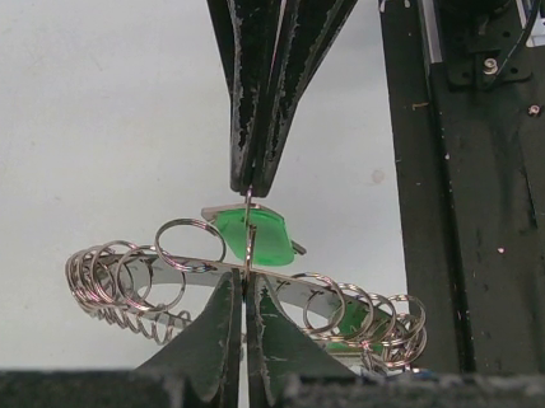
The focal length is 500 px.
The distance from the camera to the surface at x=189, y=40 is 539 millimetres.
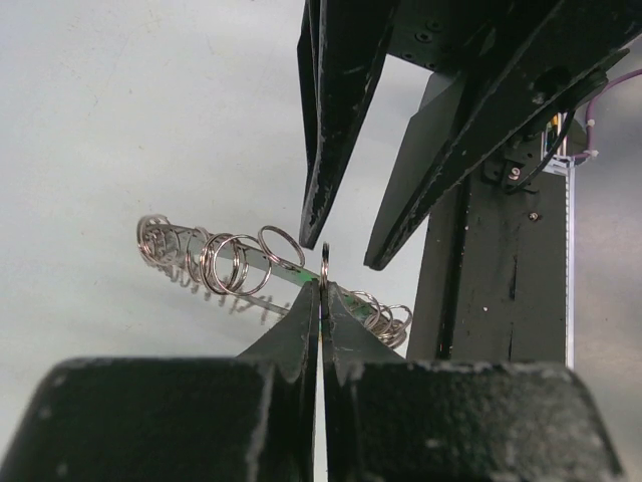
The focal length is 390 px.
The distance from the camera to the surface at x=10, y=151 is 402 millimetres.
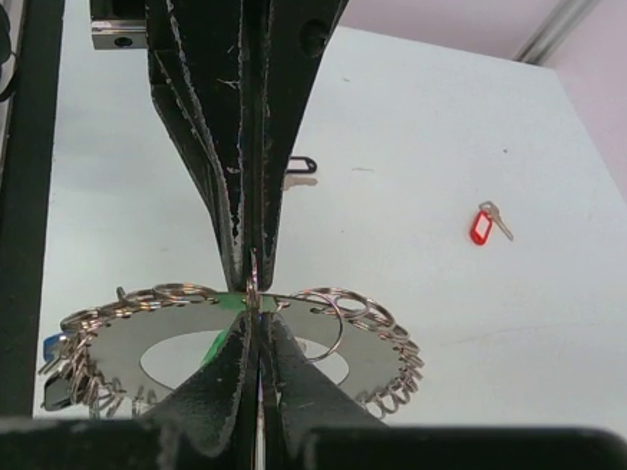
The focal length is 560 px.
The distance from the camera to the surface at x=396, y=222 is 592 millimetres.
